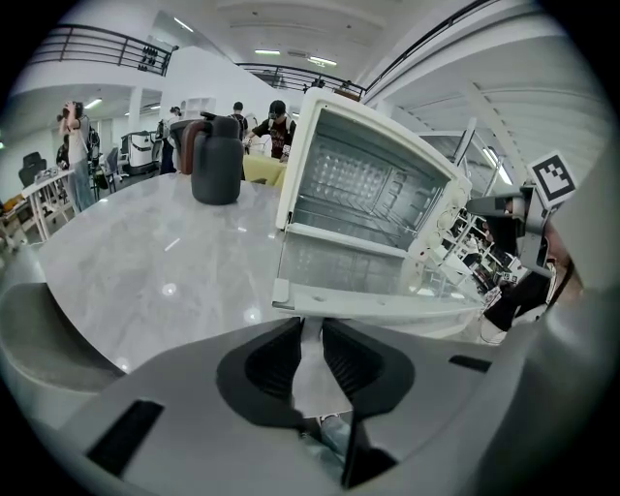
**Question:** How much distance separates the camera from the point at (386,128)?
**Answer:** around 18 cm

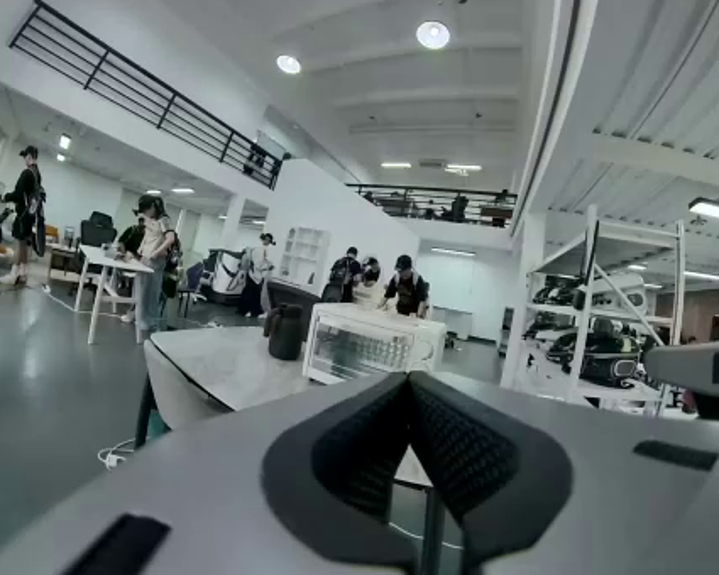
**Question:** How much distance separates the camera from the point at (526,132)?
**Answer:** around 423 cm

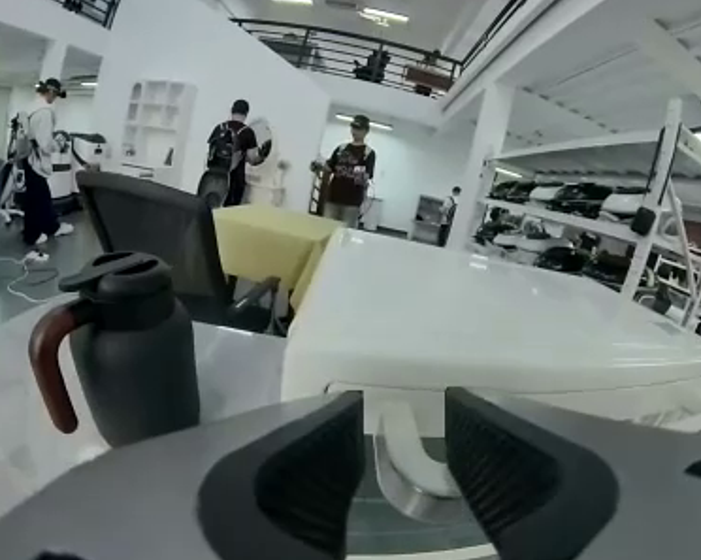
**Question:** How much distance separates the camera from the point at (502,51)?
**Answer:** around 196 cm

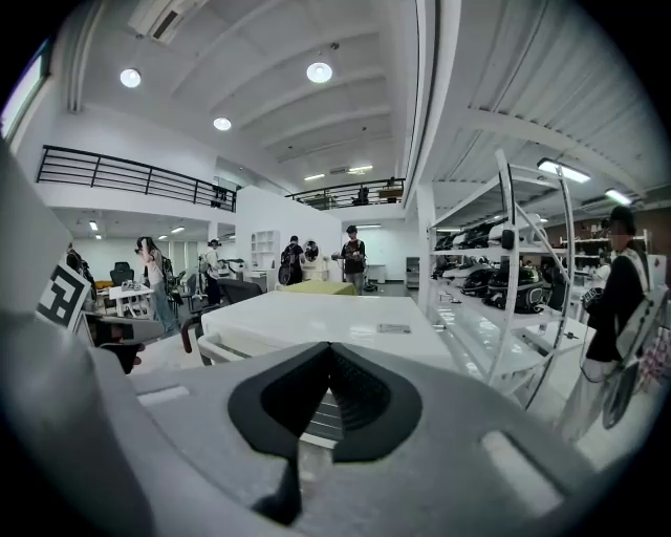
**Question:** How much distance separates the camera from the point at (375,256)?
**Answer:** around 550 cm

